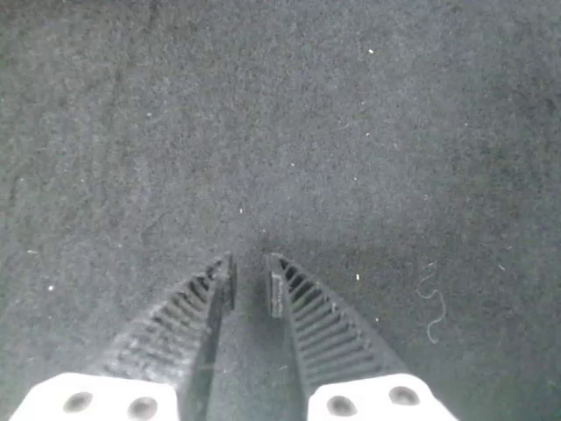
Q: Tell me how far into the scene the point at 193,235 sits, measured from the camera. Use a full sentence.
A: From the lens, the point at 193,235 is about 0.150 metres away.
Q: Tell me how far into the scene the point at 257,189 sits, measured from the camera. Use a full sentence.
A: From the lens, the point at 257,189 is about 0.152 metres away.
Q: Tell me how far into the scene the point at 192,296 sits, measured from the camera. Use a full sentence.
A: From the lens, the point at 192,296 is about 0.106 metres away.
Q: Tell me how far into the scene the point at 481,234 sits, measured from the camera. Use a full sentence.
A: From the lens, the point at 481,234 is about 0.151 metres away.
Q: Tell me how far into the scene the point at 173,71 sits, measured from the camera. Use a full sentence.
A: From the lens, the point at 173,71 is about 0.155 metres away.
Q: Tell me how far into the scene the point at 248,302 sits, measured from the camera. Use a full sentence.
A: From the lens, the point at 248,302 is about 0.143 metres away.
